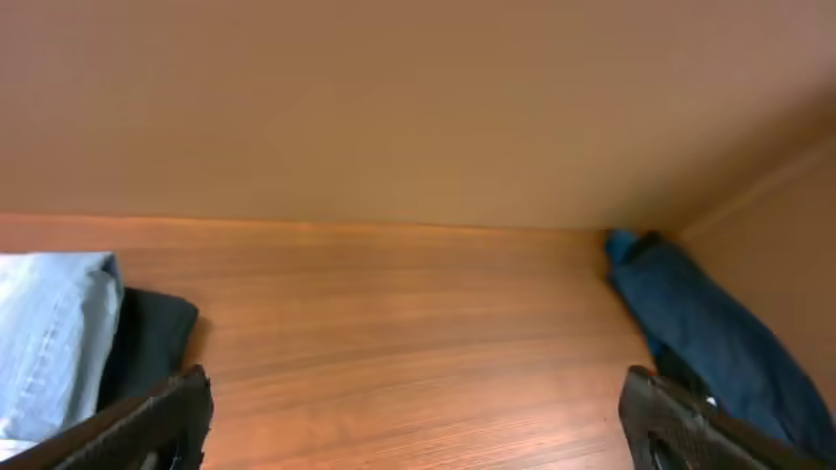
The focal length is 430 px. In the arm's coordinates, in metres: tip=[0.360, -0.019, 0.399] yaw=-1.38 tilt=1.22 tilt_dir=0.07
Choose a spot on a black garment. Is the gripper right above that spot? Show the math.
Black garment: at (148, 338)
Spot straight below the gripper: below the picture
Offset right in the picture ≈ -0.161 m
Offset up in the picture ≈ 0.173 m
Picture right, in the arm's axes = (cos(yaw), sin(yaw)) = (cos(-1.38), sin(-1.38)) = (0.190, -0.982)
Picture up, in the arm's axes = (-sin(yaw), cos(yaw)) = (0.982, 0.190)
Move = offset right × picture right + offset up × picture up = -0.161 × (0.190, -0.982) + 0.173 × (0.982, 0.190) = (0.139, 0.191) m
Goal = tip + move = (0.360, -0.019) + (0.139, 0.191) = (0.499, 0.172) m
Distance to move = √(0.139² + 0.191²) = 0.236 m
Lined up (within 0.02 m)? 0.236 ≥ 0.02, so no
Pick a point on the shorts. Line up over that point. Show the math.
Shorts: at (52, 341)
Spot straight below the gripper: below the picture
Offset right in the picture ≈ -0.212 m
Offset up in the picture ≈ 0.131 m
Picture right, in the arm's axes = (cos(yaw), sin(yaw)) = (cos(-1.38), sin(-1.38)) = (0.190, -0.982)
Picture up, in the arm's axes = (-sin(yaw), cos(yaw)) = (0.982, 0.190)
Move = offset right × picture right + offset up × picture up = -0.212 × (0.190, -0.982) + 0.131 × (0.982, 0.190) = (0.088, 0.233) m
Goal = tip + move = (0.360, -0.019) + (0.088, 0.233) = (0.448, 0.214) m
Distance to move = √(0.088² + 0.233²) = 0.249 m
Already lined up (within 0.02 m)? 0.249 ≥ 0.02, so no
